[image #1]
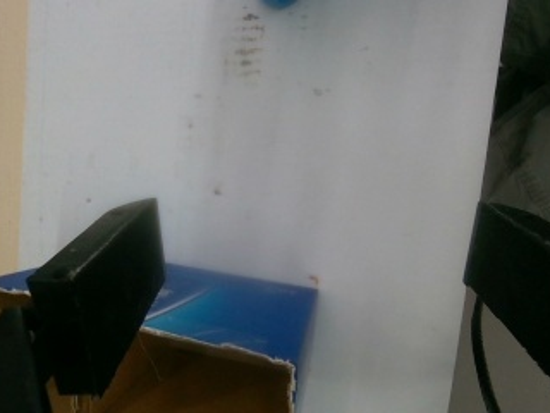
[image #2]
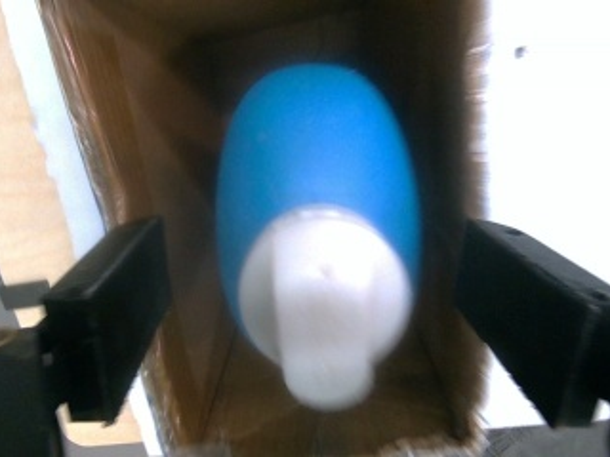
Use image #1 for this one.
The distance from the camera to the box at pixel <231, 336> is 9.6 inches.
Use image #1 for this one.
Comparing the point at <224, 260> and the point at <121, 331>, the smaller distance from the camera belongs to the point at <121, 331>.
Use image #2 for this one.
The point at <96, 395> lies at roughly 2.6 inches from the camera.
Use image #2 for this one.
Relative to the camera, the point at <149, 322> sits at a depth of 3.4 inches.
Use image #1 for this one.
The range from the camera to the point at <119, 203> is 16.5 inches.
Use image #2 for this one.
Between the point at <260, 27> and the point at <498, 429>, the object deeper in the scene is the point at <498, 429>.
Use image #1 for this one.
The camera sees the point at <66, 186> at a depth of 16.9 inches.
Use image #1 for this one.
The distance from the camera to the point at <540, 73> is 19.1 inches.
